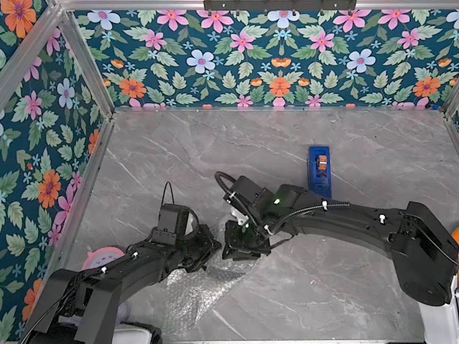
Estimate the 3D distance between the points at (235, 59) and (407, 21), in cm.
51.3
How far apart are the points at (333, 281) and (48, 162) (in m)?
0.798
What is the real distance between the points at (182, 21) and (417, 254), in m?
0.843
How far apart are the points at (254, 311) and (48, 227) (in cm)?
58.7
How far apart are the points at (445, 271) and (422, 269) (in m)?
0.053
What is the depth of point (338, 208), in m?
0.578
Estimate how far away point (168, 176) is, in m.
1.060
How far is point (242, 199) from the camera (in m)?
0.680
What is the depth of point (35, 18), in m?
0.890
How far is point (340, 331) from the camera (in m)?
0.800
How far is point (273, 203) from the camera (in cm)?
64.2
